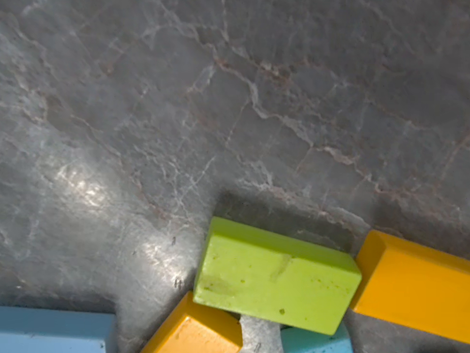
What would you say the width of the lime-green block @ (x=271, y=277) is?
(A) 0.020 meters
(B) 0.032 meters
(B) 0.032 meters

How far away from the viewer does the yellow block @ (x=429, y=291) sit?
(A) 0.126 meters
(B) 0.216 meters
(A) 0.126 meters

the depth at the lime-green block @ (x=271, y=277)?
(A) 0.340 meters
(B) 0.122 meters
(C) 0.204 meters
(B) 0.122 meters

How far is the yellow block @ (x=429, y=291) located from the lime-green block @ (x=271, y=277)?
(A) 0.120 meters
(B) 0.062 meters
(B) 0.062 meters

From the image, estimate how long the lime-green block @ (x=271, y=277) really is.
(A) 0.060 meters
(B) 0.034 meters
(A) 0.060 meters

